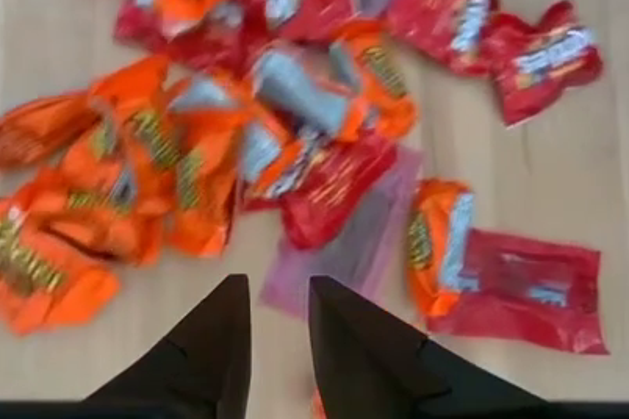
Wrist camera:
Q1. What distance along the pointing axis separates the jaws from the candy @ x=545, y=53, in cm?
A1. 21.7 centimetres

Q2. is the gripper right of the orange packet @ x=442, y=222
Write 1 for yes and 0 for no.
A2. 0

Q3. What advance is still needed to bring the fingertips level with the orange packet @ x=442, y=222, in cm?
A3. 15.8 centimetres

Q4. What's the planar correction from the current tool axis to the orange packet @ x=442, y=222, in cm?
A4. Right: 9.7 centimetres; down: 4.4 centimetres

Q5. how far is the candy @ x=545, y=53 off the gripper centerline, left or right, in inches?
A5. Right: 6.7 inches

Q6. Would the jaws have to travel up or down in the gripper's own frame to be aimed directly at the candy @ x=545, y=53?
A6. Up

